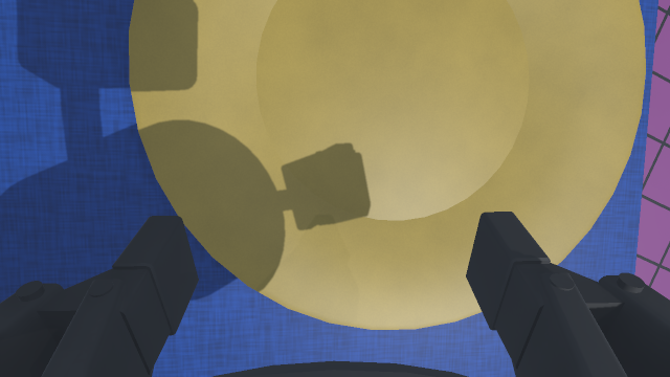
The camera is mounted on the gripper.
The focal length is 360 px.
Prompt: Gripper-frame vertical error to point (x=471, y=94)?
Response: 1.6 cm up.

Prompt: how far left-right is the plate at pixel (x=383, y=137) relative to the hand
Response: 2.8 cm right.

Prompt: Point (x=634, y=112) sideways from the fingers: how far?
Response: 16.1 cm right.

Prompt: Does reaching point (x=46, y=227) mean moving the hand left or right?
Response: Left.

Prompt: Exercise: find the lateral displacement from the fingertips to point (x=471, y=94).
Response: 7.7 cm right.

